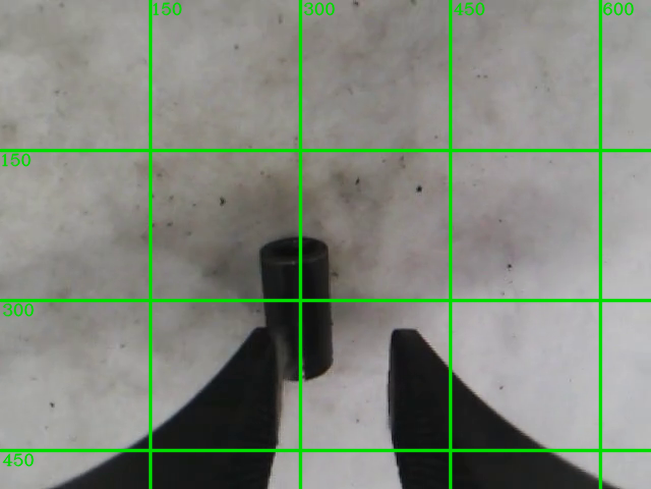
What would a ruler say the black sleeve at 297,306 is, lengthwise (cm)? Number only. 3.7
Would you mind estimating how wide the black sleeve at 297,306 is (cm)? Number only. 1.7
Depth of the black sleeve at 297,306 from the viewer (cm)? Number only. 12.6
